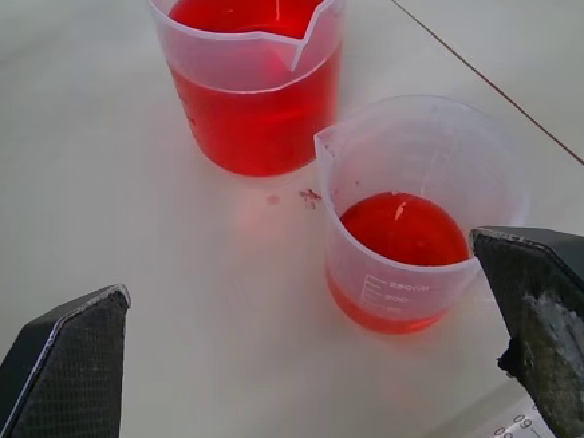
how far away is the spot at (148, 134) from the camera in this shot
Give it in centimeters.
The depth is 30.9 cm.
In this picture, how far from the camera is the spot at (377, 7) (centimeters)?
The camera is 35.4 cm from the spot at (377, 7).
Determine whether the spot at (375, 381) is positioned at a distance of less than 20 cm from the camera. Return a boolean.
false
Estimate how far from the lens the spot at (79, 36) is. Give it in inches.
Its depth is about 13.8 in.
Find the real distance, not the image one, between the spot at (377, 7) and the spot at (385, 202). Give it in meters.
Best guess: 0.172 m.
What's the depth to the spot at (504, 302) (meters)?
Roughly 0.093 m from the viewpoint.
